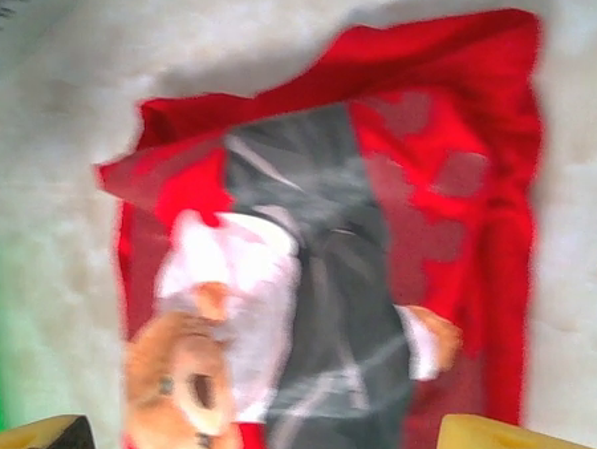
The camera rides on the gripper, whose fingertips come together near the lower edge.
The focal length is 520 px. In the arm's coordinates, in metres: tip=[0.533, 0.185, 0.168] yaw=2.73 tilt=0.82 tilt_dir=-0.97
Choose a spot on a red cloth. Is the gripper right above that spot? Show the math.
Red cloth: at (471, 61)
Going straight down, the gripper lands at: (516, 320)
Error right in the image ≈ -0.014 m
Error up in the image ≈ 0.097 m
Image right, in the arm's axes = (cos(yaw), sin(yaw)) = (cos(2.73), sin(2.73)) = (-0.916, 0.400)
Image up, in the arm's axes = (-sin(yaw), cos(yaw)) = (-0.400, -0.916)
Move = error right · image right + error up · image up = -0.014 · (-0.916, 0.400) + 0.097 · (-0.400, -0.916) = (-0.026, -0.094) m
Goal = tip + move = (0.533, 0.185) + (-0.026, -0.094) = (0.507, 0.091) m
Distance to move = √((-0.026)² + (-0.094)²) = 0.098 m
Lined up (within 0.02 m)? 0.098 ≥ 0.02, so no
